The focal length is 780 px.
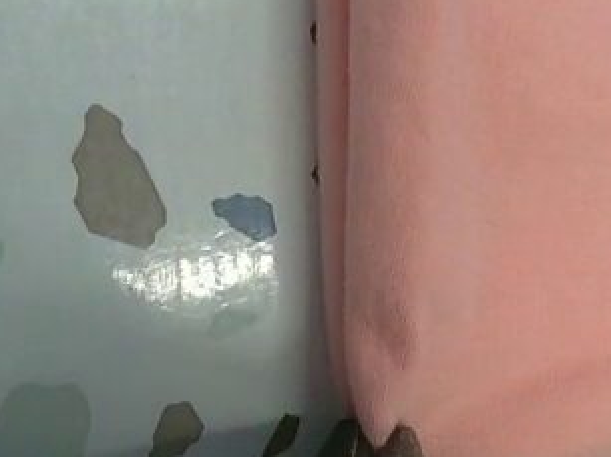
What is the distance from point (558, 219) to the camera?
158mm

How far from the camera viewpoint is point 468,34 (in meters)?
0.137

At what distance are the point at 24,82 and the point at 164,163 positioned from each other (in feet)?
0.070

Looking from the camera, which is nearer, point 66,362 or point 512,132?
point 66,362

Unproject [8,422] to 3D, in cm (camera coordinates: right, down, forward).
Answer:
(-4.2, 2.8, 11.6)

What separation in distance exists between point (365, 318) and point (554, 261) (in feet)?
0.161

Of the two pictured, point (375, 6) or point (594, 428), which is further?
point (594, 428)

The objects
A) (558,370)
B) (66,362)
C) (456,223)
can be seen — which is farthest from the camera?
(558,370)

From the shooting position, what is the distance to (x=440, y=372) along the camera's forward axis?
0.145 m

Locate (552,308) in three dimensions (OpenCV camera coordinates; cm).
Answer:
(5.3, 1.7, 16.0)

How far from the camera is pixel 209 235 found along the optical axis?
0.414ft

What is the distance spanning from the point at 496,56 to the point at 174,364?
7.9 cm

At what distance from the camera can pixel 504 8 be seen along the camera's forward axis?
0.461ft

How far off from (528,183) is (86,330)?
0.086 metres

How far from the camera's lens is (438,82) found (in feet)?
0.438

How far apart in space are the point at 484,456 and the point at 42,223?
3.87 inches

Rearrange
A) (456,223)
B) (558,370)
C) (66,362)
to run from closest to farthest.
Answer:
(66,362)
(456,223)
(558,370)

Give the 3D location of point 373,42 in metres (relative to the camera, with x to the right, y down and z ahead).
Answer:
(0.011, -0.030, 0.128)

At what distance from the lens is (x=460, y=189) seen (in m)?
0.141

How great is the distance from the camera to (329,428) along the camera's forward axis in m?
0.146

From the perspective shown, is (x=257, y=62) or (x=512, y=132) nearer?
(x=257, y=62)

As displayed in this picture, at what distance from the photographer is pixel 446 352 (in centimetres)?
14.5

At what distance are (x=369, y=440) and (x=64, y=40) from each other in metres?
0.077
